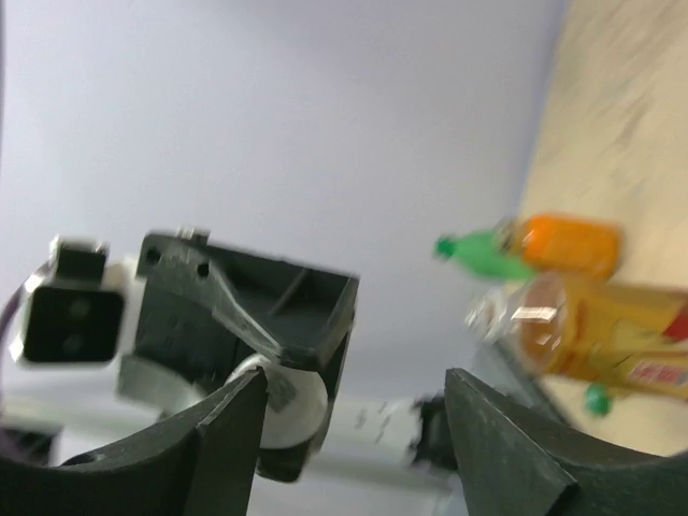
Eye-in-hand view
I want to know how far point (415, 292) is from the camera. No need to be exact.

Approximately 0.84 metres

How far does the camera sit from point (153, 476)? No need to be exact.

Approximately 0.07 metres

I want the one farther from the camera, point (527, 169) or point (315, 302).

Point (527, 169)

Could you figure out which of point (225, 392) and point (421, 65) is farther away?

Point (421, 65)

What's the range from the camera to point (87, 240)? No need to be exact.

Approximately 0.84 metres

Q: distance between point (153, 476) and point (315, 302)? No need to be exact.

Approximately 0.14 metres

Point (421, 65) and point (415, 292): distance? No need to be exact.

Approximately 0.39 metres

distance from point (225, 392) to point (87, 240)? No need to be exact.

Approximately 0.85 metres

